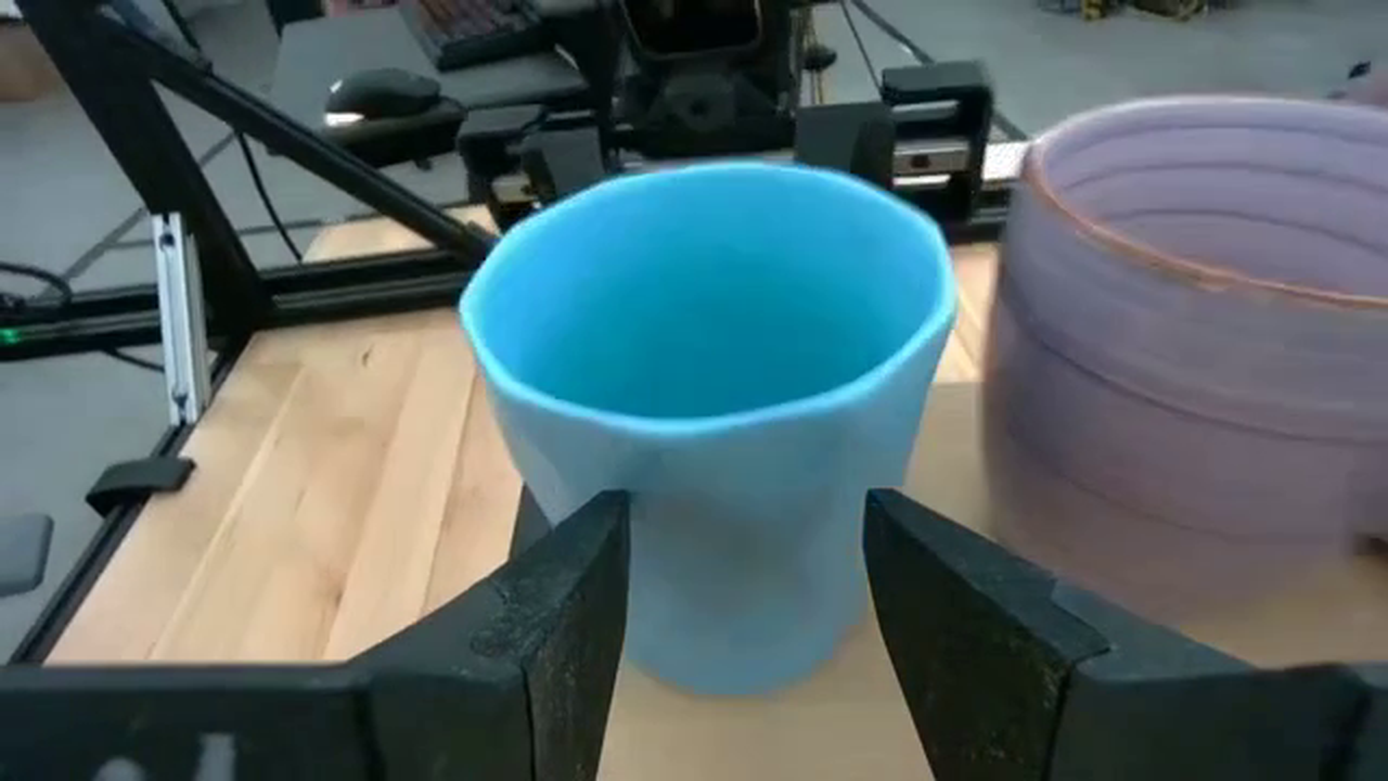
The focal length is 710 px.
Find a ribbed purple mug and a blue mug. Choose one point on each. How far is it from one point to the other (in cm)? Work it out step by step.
Ribbed purple mug: pixel (1187, 372), depth ~ 11.3 cm
Blue mug: pixel (710, 306), depth ~ 17.6 cm
Gap in the image plane ~ 7.7 cm
Depth gap = 17.6 - 11.3 = 6.3 cm
Distance = sqrt(gap in the image plane**2 + depth gap**2) = sqrt(7.7**2 + 6.3**2) = 9.9 cm
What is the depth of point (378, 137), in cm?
75.9
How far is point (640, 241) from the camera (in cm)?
16.4
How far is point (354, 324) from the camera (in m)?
0.585
